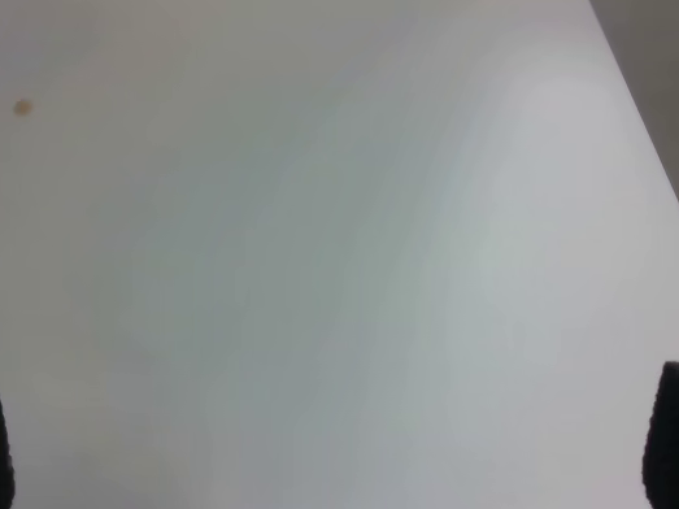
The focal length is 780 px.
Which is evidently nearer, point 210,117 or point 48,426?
point 48,426

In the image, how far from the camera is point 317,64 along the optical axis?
1.749 feet

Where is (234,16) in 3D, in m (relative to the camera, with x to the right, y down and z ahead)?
(-0.075, -0.170, 0.556)

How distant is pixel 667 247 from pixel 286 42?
0.28 m

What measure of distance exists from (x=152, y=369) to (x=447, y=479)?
149 mm

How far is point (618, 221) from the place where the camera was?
471mm

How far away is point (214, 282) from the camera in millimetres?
414

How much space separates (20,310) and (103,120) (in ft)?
0.47

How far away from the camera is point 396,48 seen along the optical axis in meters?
0.55

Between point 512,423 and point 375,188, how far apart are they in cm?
16.0

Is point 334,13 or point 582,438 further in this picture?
point 334,13

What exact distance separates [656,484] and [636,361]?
0.31 meters

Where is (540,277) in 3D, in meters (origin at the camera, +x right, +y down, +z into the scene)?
(0.111, 0.013, 0.439)

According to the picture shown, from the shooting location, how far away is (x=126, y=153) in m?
0.46

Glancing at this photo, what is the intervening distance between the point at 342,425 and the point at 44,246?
0.19 meters

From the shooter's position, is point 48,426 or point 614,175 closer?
point 48,426

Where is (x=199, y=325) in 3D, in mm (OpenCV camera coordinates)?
(-72, 36, 397)

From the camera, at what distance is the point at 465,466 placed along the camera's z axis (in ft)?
1.20

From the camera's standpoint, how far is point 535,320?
16.58 inches

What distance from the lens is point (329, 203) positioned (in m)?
0.46

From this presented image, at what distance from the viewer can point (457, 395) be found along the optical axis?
0.39m
